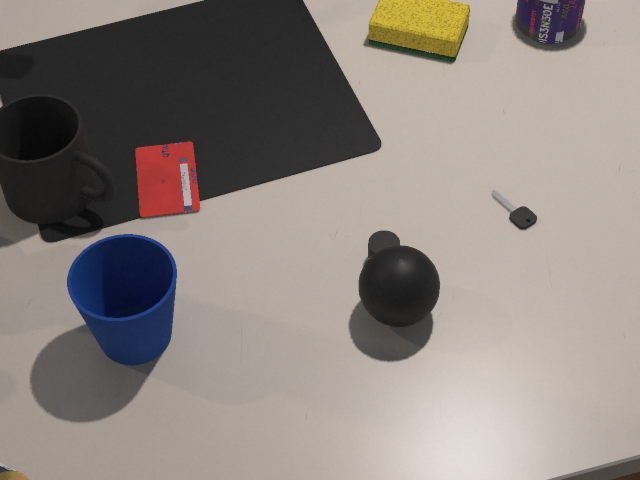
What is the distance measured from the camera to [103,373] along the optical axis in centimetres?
98.3

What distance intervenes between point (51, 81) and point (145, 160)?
0.149 m

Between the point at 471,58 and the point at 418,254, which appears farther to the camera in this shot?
the point at 471,58

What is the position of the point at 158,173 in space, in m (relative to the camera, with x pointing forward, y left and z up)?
(1.117, 0.148, 0.061)

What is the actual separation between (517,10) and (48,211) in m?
0.507

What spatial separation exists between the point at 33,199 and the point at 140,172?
0.107 m

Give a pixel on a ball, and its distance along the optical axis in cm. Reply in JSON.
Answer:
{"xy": [399, 286], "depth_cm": 96.0}

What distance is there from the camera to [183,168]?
1120 millimetres

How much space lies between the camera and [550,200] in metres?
1.093

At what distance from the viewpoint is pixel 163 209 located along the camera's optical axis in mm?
1089

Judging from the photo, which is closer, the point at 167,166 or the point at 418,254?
the point at 418,254

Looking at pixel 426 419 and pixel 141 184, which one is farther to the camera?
pixel 141 184

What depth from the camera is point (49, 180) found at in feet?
3.413

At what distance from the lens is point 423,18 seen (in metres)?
1.207

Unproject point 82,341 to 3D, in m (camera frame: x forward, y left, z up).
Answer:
(1.004, 0.196, -0.084)

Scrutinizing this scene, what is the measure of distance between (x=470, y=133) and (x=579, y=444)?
0.338 meters

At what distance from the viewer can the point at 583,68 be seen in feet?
3.940

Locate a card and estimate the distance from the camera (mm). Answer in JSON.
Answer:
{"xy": [167, 179], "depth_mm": 1112}

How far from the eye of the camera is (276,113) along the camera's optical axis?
1.165 meters
